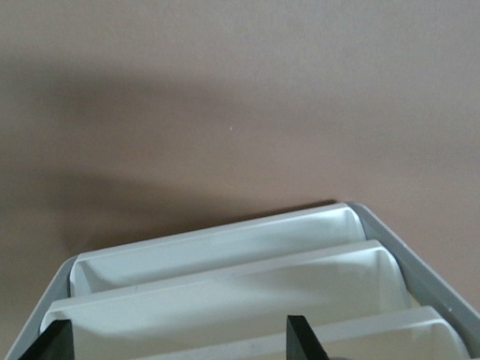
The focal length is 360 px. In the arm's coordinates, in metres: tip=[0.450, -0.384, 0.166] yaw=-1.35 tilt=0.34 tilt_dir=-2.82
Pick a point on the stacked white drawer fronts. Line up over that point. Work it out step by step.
Stacked white drawer fronts: pixel (231, 306)
Going straight down, the gripper lands at: (184, 179)
Offset right in the picture ≈ 0.032 m
Offset up in the picture ≈ -0.067 m
Picture right, in the arm's axes = (cos(yaw), sin(yaw)) = (cos(-1.35), sin(-1.35)) = (0.219, -0.976)
Picture up, in the arm's axes = (-sin(yaw), cos(yaw)) = (0.976, 0.219)
Move = offset right · picture right + offset up · picture up = 0.032 · (0.219, -0.976) + (-0.067) · (0.976, 0.219) = (-0.058, -0.046) m
Goal = tip + move = (0.450, -0.384) + (-0.058, -0.046) = (0.392, -0.430) m
Length of the move = √((-0.058)² + (-0.046)²) = 0.074 m
Lined up already (within 0.02 m)? 0.074 ≥ 0.02, so no
